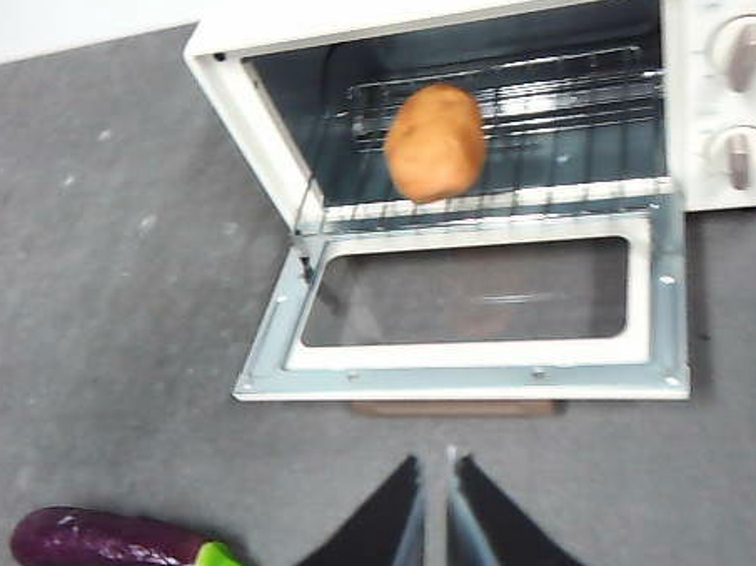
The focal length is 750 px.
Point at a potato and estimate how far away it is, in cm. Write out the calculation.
Pixel: (436, 146)
Endpoints: (423, 87), (445, 197)
Apparent size = sqrt((445 - 423)^2 + (197 - 87)^2) = 112 px
Actual size ≈ 7.2 cm
Depth = focal length * actual size / apparent size = 750 * 7.2 / 112 = 48.2 cm
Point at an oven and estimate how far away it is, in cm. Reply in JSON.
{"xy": [633, 62], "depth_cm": 58.2}
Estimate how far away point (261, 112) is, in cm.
49.1
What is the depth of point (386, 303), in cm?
57.1
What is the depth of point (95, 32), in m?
0.907
